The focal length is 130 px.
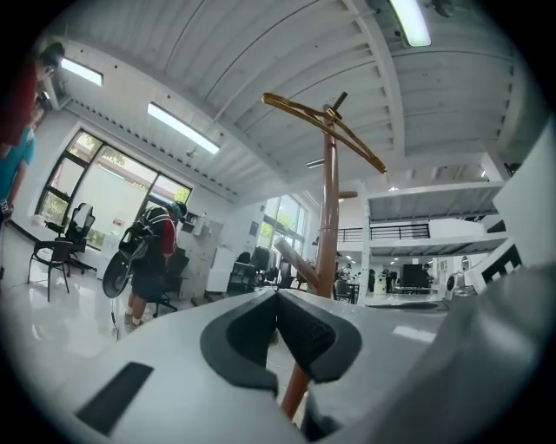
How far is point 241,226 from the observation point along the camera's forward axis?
371.6cm

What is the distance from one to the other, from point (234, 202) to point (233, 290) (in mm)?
2399

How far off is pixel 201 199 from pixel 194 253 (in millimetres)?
1319

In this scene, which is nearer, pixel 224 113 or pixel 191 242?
pixel 224 113

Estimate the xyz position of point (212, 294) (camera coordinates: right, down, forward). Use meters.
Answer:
(-1.393, 1.576, 2.515)

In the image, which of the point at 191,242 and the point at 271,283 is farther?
the point at 271,283

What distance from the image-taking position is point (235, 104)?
1.268 m

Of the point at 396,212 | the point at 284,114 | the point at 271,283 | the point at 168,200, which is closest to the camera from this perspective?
the point at 396,212

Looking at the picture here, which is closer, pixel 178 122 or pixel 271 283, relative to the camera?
pixel 178 122

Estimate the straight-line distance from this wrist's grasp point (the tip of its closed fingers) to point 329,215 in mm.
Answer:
149

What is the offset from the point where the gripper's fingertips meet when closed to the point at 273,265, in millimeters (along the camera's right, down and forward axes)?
(-92, 1412, 4248)

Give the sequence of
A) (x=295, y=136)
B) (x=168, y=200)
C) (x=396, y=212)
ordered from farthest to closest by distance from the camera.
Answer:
(x=168, y=200), (x=295, y=136), (x=396, y=212)

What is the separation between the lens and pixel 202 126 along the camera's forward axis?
1600mm

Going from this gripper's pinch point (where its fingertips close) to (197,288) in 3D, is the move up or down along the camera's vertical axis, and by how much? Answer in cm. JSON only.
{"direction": "down", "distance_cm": 130.6}

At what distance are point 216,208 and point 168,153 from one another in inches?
68.33

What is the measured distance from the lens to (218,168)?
103.47 inches

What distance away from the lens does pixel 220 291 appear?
2679 millimetres

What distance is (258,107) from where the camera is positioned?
1293 millimetres

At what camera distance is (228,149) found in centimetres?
206.4

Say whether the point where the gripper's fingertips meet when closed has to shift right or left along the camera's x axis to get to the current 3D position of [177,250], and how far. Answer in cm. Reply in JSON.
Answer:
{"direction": "left", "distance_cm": 182.0}

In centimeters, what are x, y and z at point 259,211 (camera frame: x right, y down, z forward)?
(-54.4, -40.3, 430.8)

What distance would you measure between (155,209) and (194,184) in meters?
2.055

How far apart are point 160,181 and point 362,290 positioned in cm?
387.6

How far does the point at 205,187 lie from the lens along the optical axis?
297.7 centimetres

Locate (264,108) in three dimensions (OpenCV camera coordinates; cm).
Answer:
(-13.7, -142.0, 130.9)

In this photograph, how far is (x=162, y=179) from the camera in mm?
2363

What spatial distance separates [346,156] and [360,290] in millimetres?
1759
